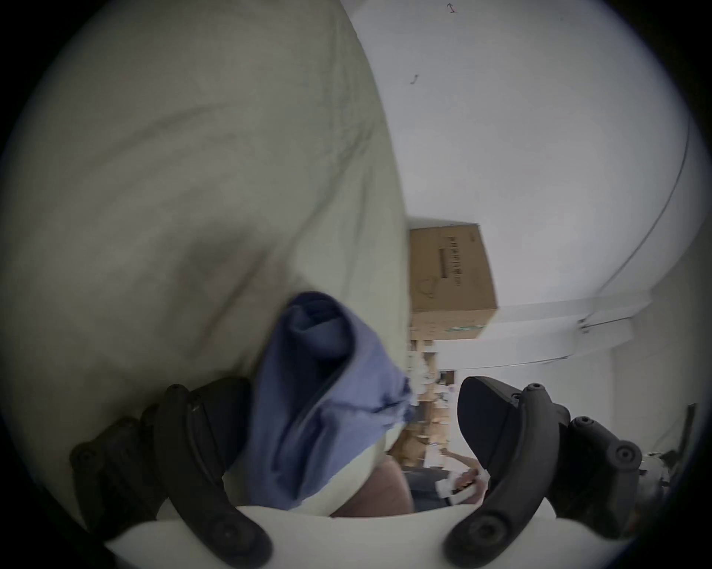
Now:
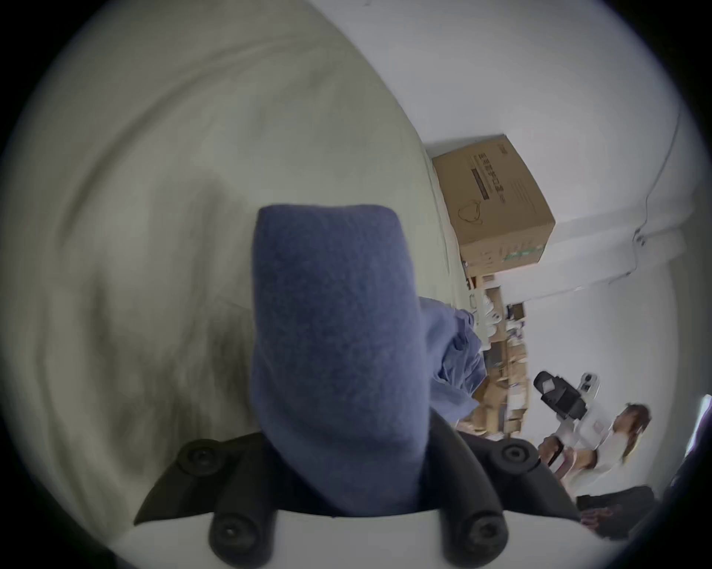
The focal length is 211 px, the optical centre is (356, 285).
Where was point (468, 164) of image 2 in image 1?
[438, 243]
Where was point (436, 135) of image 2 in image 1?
[420, 212]
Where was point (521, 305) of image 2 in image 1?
[452, 372]
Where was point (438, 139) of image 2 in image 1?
[421, 215]
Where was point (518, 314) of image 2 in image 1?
[449, 380]
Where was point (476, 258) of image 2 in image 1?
[422, 325]
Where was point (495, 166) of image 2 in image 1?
[460, 252]
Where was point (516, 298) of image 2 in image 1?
[449, 366]
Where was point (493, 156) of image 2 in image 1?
[461, 242]
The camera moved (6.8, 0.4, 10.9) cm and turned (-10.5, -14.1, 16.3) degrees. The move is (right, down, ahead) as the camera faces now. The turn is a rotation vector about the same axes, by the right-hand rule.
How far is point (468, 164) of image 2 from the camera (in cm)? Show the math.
In image 1: (438, 243)
Lens distortion: too large to triangulate
Depth by eye ≈ 89.9 cm
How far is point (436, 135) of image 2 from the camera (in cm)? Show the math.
In image 1: (420, 212)
Lens distortion: too large to triangulate
Depth by eye ≈ 87.8 cm
